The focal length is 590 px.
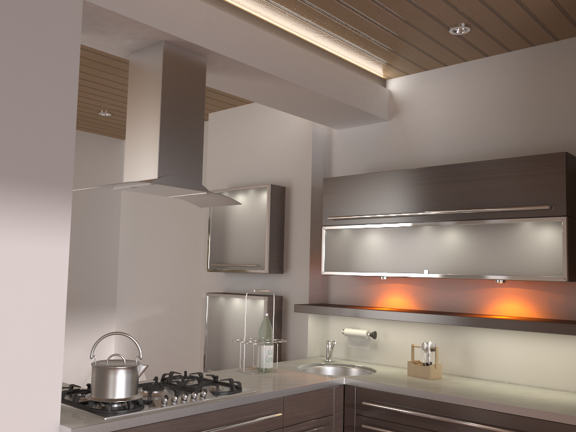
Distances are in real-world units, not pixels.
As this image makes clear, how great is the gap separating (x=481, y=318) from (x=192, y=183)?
1575 mm

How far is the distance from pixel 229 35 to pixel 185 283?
2668 mm

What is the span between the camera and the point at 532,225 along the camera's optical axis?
9.40 feet

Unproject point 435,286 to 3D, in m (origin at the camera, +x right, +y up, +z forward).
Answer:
(0.86, -0.41, 3.48)

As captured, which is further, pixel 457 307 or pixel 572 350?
pixel 457 307

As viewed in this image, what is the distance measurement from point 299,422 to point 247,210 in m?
1.65

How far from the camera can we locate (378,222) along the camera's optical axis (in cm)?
341

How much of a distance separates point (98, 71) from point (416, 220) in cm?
218

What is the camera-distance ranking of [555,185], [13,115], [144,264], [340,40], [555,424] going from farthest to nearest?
[144,264] > [340,40] > [555,185] > [555,424] > [13,115]

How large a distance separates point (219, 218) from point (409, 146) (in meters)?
1.45

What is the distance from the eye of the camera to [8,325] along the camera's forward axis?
74.7 inches

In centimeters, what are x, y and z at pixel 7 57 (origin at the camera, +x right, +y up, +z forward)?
(-93, 52, 194)

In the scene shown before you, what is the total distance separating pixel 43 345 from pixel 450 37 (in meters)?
2.46

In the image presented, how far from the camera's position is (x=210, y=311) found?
4.26 m

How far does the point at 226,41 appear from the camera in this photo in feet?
8.92

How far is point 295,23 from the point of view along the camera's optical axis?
3001 millimetres

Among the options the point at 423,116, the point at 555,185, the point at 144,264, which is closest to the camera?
the point at 555,185

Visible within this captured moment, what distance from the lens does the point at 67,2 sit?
2118 millimetres

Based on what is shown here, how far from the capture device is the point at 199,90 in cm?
268

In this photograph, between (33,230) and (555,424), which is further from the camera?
(555,424)

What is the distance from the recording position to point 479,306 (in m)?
3.31

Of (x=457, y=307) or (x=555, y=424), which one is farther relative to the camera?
(x=457, y=307)

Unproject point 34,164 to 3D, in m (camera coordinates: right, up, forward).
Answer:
(-0.86, 0.18, 1.99)
